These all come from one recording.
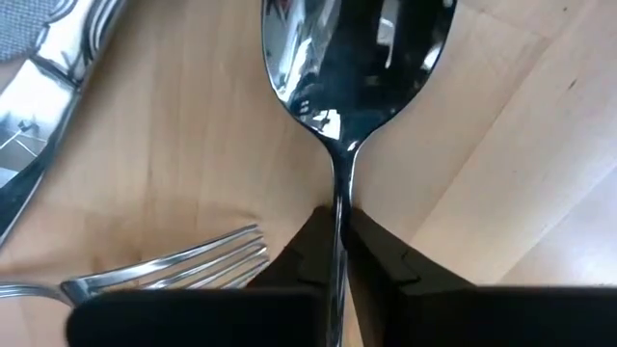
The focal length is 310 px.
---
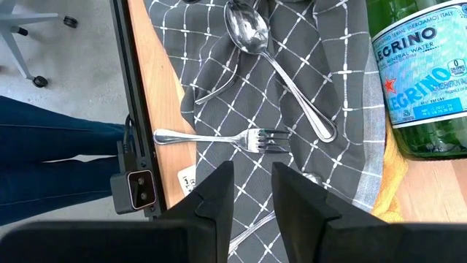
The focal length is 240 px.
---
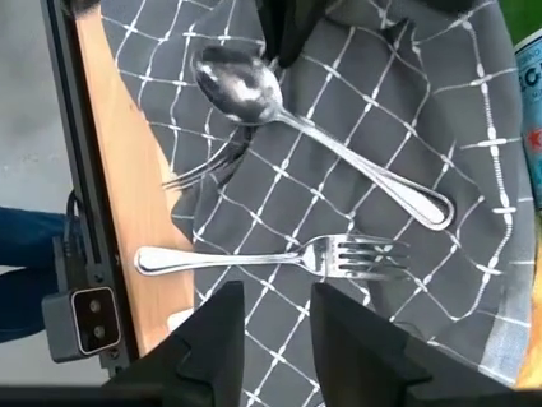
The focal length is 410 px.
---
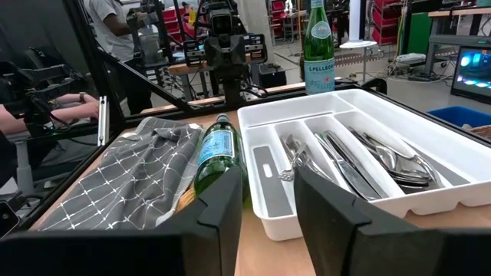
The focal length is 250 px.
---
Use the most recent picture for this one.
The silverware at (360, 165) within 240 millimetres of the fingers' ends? no
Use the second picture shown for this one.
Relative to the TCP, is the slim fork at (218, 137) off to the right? no
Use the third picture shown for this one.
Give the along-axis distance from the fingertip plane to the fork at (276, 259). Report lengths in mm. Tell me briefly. Looks like 150 millimetres.
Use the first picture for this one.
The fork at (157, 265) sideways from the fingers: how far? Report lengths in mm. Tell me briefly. Maybe 66 millimetres to the left.
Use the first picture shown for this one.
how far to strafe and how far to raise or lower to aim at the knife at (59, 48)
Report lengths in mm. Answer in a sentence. Shift it 72 millimetres to the left and 58 millimetres up.
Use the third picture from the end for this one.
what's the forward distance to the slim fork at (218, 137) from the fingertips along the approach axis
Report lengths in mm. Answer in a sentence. The slim fork at (218, 137) is 162 millimetres ahead.
